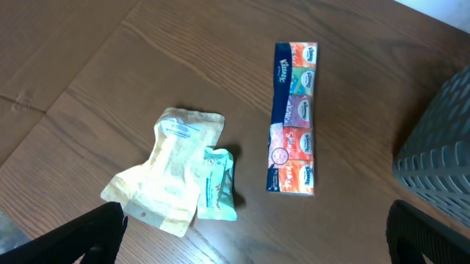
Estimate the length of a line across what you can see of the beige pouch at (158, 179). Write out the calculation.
Real size ≈ 21.0 cm
Edges: (140, 219), (191, 111)
Size in pixels = √((191 − 140)² + (219 − 111)²) = 119 px
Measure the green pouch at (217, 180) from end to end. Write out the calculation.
Real size ≈ 11.7 cm
Edges: (217, 149), (217, 219)
Size in pixels = 219 − 149 = 70 px
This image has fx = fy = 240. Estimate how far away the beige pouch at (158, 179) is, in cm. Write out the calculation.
Distance = focal length × real size / size in pixels = 240 × 21.0 / 119 = 42.4 cm
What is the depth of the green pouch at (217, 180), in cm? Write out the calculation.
Distance = focal length × real size / size in pixels = 240 × 11.7 / 70 = 40.1 cm
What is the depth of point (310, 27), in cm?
49.6
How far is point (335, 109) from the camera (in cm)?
45.2
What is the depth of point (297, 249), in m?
0.405
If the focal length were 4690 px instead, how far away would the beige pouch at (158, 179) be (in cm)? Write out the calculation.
Distance = focal length × real size / size in pixels = 4690 × 21.0 / 119 = 827.6 cm
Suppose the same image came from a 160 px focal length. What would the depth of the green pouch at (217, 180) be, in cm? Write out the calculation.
Distance = focal length × real size / size in pixels = 160 × 11.7 / 70 = 26.7 cm
